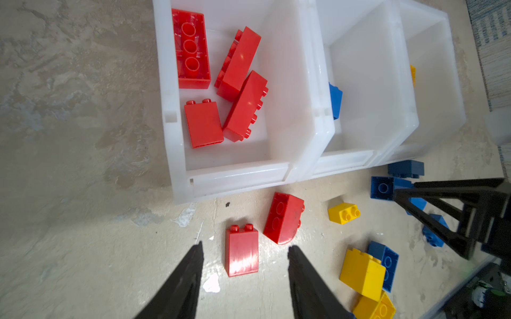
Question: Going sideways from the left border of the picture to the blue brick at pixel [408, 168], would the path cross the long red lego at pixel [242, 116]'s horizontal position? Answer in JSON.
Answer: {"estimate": "yes"}

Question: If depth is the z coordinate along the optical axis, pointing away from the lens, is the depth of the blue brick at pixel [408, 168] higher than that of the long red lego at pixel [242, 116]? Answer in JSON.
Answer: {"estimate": "yes"}

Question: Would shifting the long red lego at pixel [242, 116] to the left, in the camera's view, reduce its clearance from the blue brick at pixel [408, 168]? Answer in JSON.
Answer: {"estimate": "no"}

